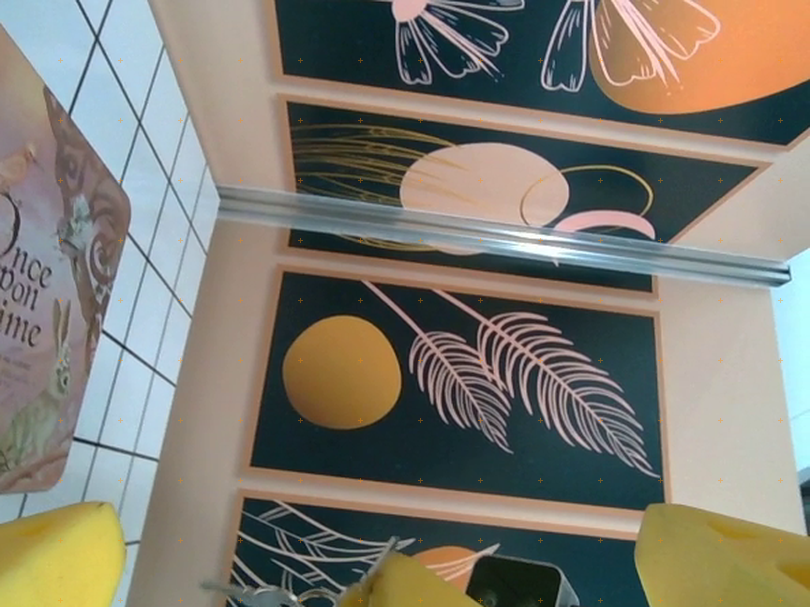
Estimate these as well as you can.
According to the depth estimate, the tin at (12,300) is 0.236 metres from the camera.
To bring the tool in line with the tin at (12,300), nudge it left.
